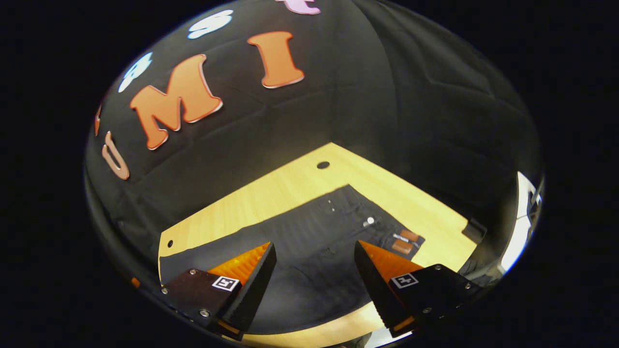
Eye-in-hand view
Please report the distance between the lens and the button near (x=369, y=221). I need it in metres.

~0.348 metres

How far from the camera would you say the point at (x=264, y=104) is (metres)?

~0.484 metres

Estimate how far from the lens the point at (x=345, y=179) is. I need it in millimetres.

~533 millimetres

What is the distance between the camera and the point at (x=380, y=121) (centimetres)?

~70.7 centimetres

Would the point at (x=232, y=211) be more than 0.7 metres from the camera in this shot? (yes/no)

no

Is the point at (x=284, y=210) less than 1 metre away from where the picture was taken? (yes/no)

yes

